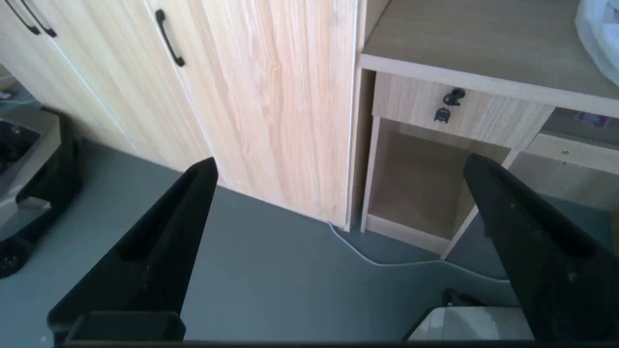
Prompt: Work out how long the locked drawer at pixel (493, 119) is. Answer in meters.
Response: About 0.299 m.

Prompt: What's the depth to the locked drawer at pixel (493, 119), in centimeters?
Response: The locked drawer at pixel (493, 119) sits about 57.5 cm away.

